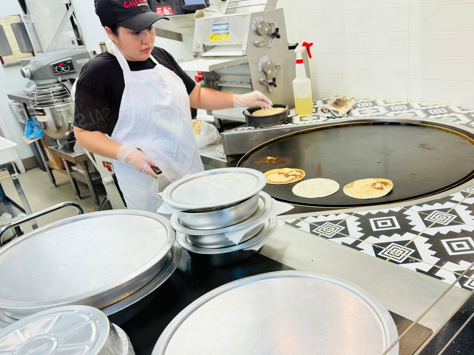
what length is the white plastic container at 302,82 1.0 feet.
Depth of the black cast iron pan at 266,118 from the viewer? 7.3 feet.
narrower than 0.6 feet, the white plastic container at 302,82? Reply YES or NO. YES.
